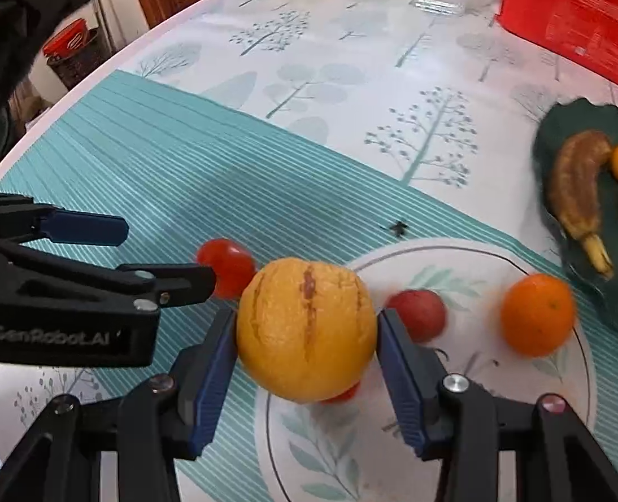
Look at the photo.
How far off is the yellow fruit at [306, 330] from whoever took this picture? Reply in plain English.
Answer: I'd estimate 9.8 centimeters.
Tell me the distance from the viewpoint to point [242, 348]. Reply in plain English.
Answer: I'd say 10.7 centimeters.
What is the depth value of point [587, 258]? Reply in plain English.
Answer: Maybe 15.4 centimeters.
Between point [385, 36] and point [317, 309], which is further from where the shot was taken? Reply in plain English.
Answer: Point [385, 36] sits farther back.
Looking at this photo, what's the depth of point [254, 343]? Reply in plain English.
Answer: The depth is 10.3 centimeters.
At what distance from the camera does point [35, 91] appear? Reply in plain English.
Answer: I'd estimate 103.7 centimeters.
